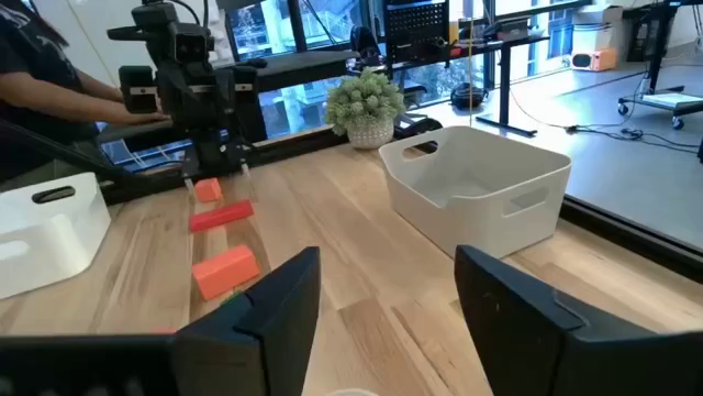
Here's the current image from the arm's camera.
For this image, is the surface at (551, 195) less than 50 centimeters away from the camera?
Yep

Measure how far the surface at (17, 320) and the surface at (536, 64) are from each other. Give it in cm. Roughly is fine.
Roughly 553 centimeters

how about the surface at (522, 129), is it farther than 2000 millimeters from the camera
Yep

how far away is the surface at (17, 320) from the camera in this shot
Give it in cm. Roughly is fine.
Roughly 38 centimeters

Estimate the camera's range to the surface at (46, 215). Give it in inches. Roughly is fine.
Roughly 22 inches

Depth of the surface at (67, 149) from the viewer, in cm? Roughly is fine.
Roughly 60 centimeters

